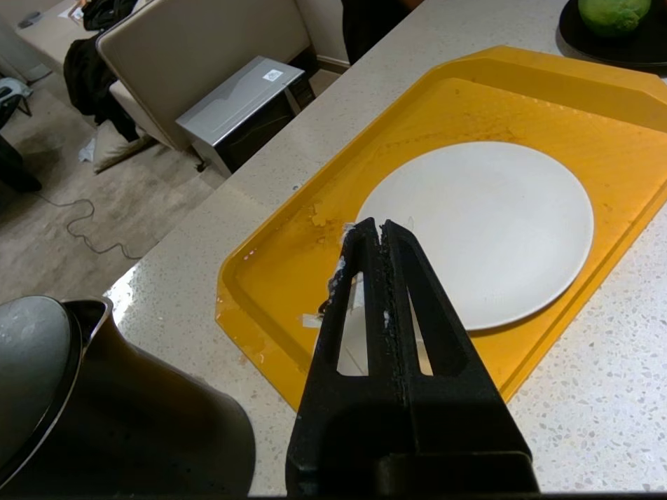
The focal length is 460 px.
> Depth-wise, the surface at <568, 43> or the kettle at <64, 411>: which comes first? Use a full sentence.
Comparing the surface at <568, 43> and the kettle at <64, 411>, the smaller distance from the camera belongs to the kettle at <64, 411>.
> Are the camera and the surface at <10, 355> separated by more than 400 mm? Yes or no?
No.
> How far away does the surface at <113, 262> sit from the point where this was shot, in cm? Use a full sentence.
The depth of the surface at <113, 262> is 171.6 cm.
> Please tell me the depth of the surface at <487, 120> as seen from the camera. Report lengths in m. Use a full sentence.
From where the picture was taken, the surface at <487, 120> is about 0.483 m away.
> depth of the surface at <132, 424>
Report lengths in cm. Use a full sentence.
The range from the camera to the surface at <132, 424> is 25.0 cm.
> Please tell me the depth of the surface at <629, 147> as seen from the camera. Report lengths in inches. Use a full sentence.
The surface at <629, 147> sits 15.9 in from the camera.
